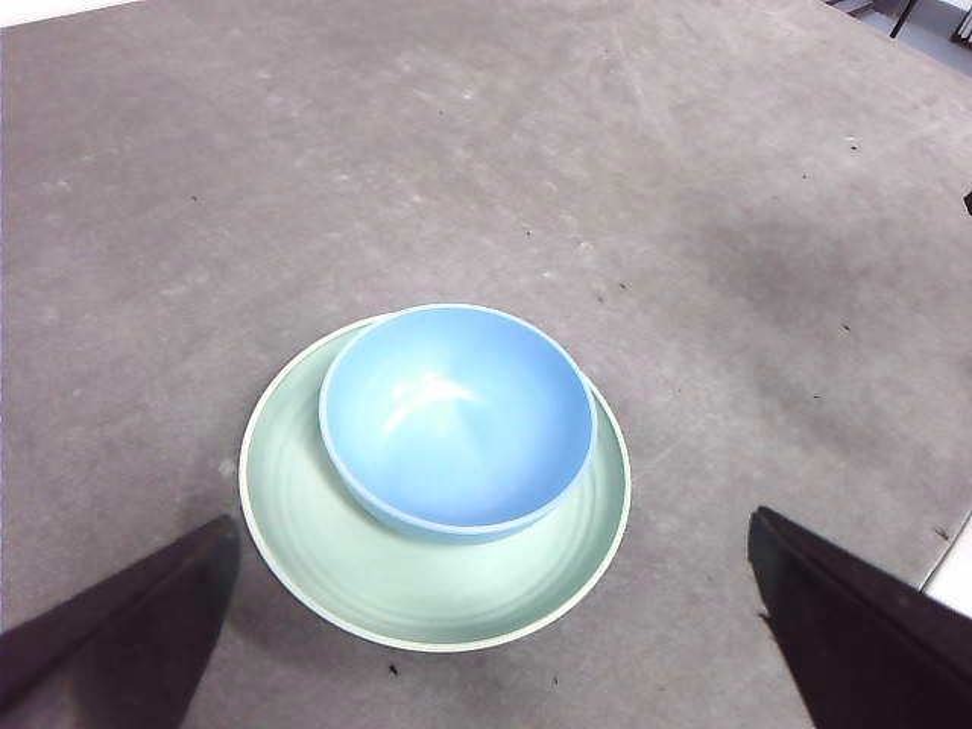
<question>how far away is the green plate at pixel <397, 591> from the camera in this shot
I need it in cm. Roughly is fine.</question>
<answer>around 32 cm</answer>
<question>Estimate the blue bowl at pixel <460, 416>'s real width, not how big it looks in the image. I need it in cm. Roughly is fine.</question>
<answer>around 13 cm</answer>
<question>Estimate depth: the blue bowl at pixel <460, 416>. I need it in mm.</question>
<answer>around 397 mm</answer>
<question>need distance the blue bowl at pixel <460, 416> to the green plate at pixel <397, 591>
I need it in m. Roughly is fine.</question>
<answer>around 0.11 m</answer>
